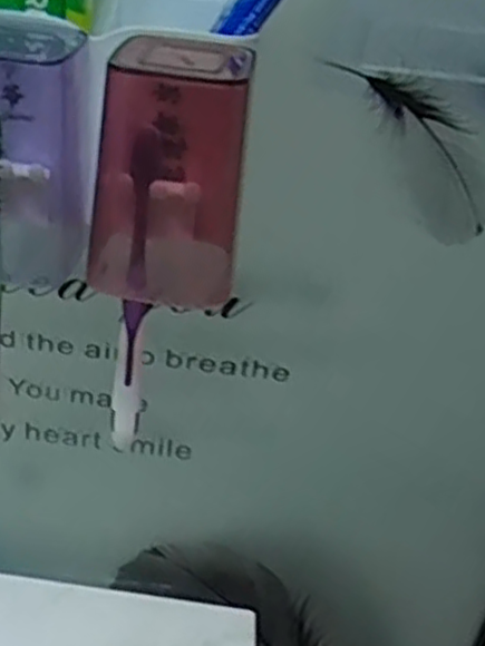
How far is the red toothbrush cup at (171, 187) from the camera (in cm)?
34.5
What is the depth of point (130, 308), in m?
0.39
